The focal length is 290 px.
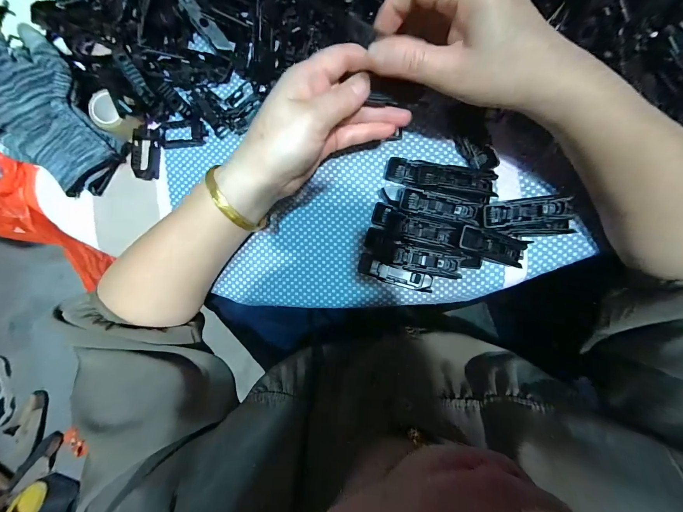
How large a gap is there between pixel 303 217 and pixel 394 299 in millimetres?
113

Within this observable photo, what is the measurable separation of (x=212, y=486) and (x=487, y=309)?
41.0 cm

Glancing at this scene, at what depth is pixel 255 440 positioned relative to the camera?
8.09 inches

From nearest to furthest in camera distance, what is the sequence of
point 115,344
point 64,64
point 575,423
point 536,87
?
1. point 536,87
2. point 575,423
3. point 115,344
4. point 64,64

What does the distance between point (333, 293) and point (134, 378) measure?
16.6 cm

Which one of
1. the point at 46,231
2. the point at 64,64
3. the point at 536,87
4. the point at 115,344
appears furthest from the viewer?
the point at 46,231

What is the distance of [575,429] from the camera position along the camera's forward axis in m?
0.191

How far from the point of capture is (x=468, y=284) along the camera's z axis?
261 millimetres

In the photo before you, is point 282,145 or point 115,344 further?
point 115,344

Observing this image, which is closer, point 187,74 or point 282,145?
point 282,145

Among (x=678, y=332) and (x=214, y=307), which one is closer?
(x=678, y=332)

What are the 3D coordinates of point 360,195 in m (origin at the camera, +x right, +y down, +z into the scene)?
(0.018, -0.055, 0.269)

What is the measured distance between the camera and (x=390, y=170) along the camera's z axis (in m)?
0.260

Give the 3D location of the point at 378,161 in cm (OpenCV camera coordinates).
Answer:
(3.3, -8.6, 26.7)

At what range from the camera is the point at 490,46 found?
0.530 ft

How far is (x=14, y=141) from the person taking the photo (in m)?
0.276

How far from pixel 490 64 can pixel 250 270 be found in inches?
9.57

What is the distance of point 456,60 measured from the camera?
16.8 cm

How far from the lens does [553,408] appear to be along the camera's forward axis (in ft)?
0.699

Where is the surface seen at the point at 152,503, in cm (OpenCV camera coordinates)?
(-10.0, 13.0, 15.4)

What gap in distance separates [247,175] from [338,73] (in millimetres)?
90

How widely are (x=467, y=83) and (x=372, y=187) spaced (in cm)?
11.2

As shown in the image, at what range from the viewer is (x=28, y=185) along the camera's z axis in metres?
0.311
